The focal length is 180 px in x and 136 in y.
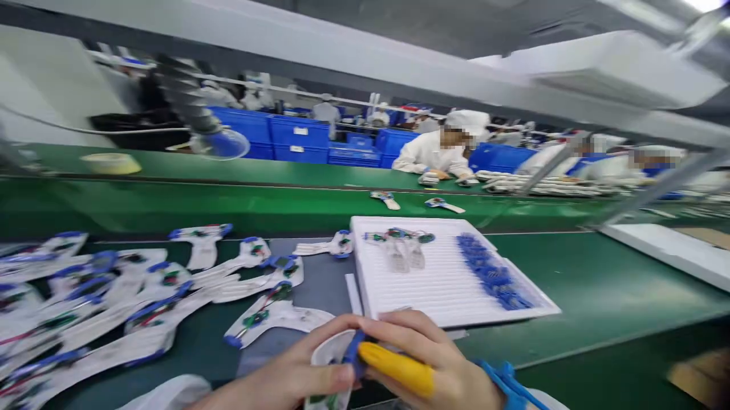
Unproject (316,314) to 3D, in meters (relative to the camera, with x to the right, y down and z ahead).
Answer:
(-0.071, 0.243, 0.301)

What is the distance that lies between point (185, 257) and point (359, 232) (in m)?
0.38

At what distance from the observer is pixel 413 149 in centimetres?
116.5

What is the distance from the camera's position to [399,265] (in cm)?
39.8

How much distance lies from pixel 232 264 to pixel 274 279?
10.7cm

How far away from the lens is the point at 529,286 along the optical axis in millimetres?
404

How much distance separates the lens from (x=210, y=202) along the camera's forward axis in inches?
34.15

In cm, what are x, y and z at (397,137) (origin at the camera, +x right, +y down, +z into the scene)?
(41.7, -98.7, 188.1)

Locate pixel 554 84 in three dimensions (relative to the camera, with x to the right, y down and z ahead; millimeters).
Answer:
(332, -277, 298)

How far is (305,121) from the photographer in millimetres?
1744

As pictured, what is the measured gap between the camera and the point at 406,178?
48.31 inches

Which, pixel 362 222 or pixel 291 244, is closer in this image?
pixel 291 244

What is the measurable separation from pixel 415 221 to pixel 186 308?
55.1cm

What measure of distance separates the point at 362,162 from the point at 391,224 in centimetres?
176.5

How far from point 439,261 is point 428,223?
0.16 m

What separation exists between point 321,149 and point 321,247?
5.930ft

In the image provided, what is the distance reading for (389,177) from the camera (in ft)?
4.08

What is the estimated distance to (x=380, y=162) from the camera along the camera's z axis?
2170mm

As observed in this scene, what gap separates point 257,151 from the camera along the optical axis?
183.8 cm
